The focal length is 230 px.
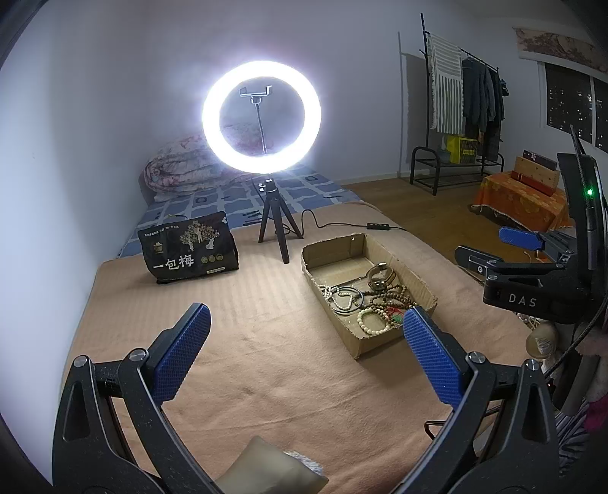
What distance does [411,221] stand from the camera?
1.423 metres

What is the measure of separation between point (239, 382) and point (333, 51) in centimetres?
208.8

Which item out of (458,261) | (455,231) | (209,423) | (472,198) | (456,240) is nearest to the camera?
(458,261)

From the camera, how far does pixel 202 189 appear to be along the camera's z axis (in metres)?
1.186

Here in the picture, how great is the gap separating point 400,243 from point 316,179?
71.7 cm

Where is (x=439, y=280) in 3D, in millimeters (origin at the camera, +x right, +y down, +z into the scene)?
(305, 91, 464)

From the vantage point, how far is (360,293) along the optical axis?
445 millimetres

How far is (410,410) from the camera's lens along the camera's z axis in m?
0.240

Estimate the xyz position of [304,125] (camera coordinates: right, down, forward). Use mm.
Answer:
(0, -253, 473)

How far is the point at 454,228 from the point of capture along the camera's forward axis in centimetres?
130.7

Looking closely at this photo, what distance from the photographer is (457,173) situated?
225.9cm

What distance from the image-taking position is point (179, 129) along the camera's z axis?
52.52 inches

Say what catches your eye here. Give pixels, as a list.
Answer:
- small beige cushion (266,471)
- watch (380,276)

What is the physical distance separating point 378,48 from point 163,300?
2.337 meters

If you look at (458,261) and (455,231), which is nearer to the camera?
(458,261)

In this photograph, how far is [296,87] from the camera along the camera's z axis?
0.423 m

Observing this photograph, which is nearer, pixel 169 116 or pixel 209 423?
pixel 209 423

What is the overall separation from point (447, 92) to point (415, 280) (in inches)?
80.27
